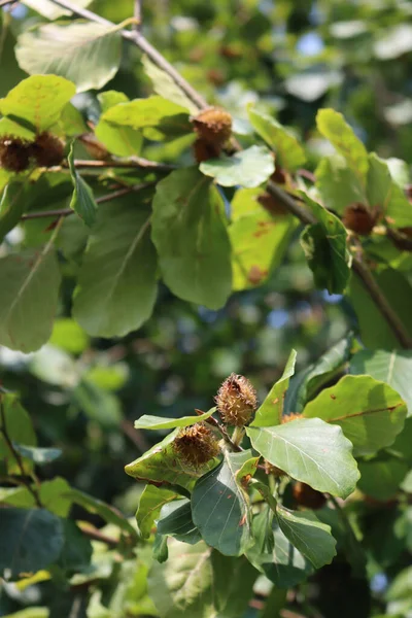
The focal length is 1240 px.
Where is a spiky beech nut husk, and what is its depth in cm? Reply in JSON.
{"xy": [236, 401], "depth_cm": 51.3}
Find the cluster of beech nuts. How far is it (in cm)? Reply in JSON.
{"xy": [211, 133], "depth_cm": 61.7}
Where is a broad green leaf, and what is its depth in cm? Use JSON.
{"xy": [192, 238], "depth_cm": 63.6}
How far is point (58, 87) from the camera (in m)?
0.577
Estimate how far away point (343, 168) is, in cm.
65.6
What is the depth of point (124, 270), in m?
0.638
